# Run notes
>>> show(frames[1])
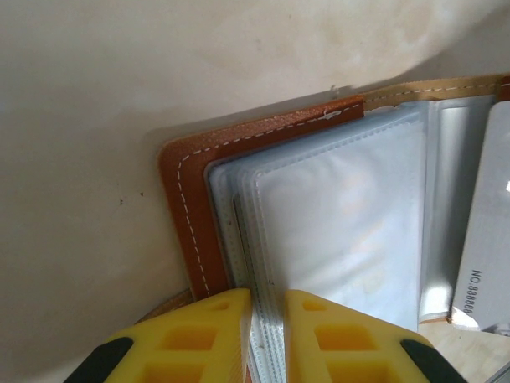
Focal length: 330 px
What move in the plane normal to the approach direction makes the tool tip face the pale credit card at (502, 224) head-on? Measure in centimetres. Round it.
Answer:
Correction is 8 cm right and 1 cm up.
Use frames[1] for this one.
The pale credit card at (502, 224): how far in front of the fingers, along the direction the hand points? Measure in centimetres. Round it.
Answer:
2 cm ahead.
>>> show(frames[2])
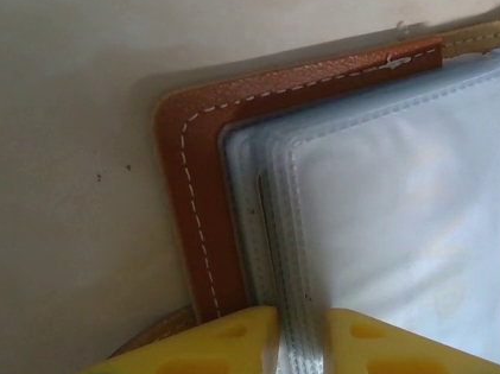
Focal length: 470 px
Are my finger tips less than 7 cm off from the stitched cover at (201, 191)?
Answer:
Yes
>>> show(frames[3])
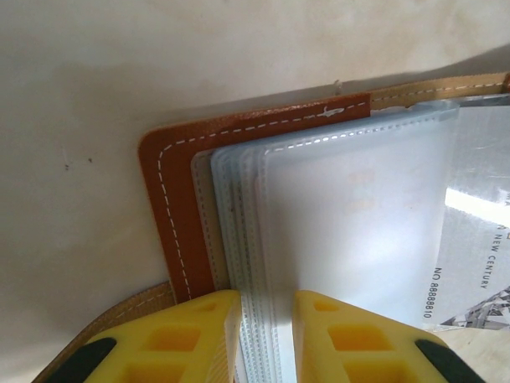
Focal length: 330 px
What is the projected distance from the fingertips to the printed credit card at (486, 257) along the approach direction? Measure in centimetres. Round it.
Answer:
2 cm along the approach axis.
